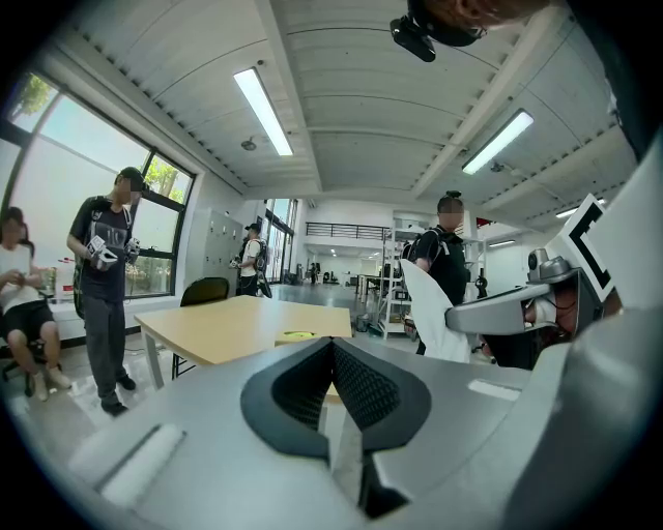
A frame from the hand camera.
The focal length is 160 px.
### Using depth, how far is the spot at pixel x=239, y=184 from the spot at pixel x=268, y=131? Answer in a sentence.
The spot at pixel x=239, y=184 and the spot at pixel x=268, y=131 sit about 2.08 m from each other.

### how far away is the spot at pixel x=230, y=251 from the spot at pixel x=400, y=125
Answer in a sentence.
The straight-line distance between the spot at pixel x=400, y=125 and the spot at pixel x=230, y=251 is 3.17 m.

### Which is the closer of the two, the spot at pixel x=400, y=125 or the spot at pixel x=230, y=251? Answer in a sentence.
Between the spot at pixel x=400, y=125 and the spot at pixel x=230, y=251, the one that comes first in depth is the spot at pixel x=400, y=125.

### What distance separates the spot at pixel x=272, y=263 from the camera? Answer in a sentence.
Measured from the camera, the spot at pixel x=272, y=263 is 4.52 m away.

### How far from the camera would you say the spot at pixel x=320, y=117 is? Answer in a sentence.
The range from the camera to the spot at pixel x=320, y=117 is 1.46 m.

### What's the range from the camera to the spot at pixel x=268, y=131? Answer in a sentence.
The scene depth at the spot at pixel x=268, y=131 is 1.34 m.

